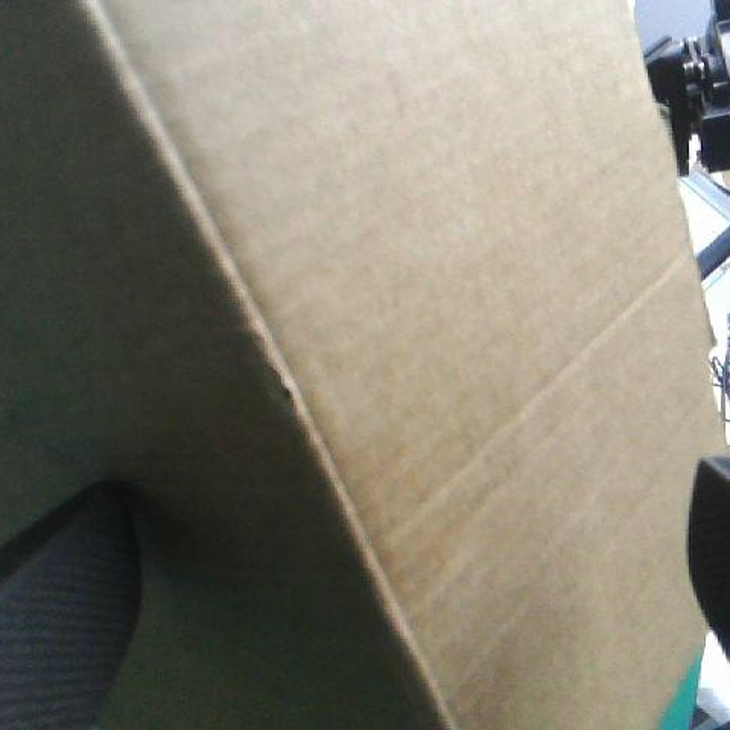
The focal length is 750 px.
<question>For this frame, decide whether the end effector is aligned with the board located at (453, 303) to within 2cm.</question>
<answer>no</answer>
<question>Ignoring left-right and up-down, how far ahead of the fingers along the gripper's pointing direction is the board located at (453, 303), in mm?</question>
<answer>16</answer>
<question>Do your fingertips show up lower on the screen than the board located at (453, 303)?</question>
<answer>yes</answer>
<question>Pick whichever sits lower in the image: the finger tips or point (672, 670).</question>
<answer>point (672, 670)</answer>
